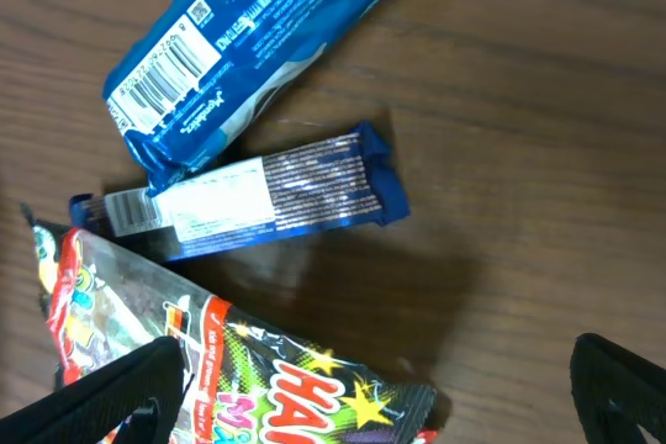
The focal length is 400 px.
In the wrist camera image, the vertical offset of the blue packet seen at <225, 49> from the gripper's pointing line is 68 mm up.
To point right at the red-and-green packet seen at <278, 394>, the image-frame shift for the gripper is down.
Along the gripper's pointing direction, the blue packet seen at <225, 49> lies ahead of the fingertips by 58 mm.
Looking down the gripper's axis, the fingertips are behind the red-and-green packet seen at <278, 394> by 22 mm.
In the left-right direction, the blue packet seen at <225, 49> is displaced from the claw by 44 mm to the left.
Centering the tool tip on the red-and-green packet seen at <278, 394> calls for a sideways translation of 30 mm to the left.
